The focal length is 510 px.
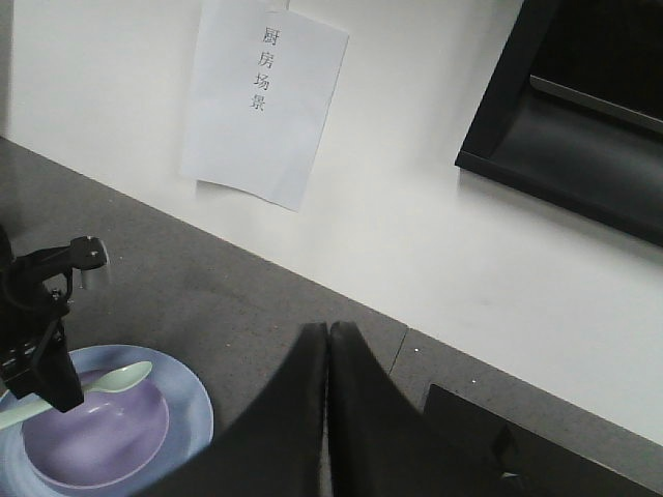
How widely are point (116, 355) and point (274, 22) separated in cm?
47.9

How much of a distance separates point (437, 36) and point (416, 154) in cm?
15.5

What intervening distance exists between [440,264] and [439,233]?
0.168ft

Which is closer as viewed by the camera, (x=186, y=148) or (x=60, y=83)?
(x=186, y=148)

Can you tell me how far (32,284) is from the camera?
42.2cm

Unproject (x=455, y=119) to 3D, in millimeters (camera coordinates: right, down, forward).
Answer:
(160, -147, 680)

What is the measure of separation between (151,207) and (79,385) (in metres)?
0.512

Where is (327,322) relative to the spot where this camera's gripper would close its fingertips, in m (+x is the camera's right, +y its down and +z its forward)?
(-0.010, 0.111, 0.661)

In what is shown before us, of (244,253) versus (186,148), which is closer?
(186,148)

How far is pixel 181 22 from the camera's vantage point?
2.499ft

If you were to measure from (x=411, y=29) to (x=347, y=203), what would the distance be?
10.36 inches

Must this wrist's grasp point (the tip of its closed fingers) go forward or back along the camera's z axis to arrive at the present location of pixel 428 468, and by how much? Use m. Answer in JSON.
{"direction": "back", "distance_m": 0.057}

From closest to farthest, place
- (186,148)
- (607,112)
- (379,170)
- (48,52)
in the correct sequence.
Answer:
(607,112) < (379,170) < (186,148) < (48,52)

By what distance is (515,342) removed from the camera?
2.564ft

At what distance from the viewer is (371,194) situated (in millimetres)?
766

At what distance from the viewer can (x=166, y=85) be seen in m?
0.812

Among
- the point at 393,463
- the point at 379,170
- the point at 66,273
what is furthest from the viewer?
the point at 379,170

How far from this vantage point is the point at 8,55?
2.944 feet

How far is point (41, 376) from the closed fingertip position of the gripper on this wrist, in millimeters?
394

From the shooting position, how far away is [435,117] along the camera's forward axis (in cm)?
68.7

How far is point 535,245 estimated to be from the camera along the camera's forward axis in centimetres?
71.3

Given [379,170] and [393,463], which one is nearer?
[393,463]

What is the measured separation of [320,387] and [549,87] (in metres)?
0.582

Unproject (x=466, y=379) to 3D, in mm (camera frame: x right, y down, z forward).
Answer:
(192, 218, 747)

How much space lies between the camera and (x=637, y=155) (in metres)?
0.587

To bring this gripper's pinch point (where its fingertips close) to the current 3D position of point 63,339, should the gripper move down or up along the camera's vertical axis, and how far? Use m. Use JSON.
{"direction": "down", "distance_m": 0.065}

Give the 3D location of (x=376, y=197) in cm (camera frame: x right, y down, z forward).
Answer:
(6.3, -5.0, 76.4)
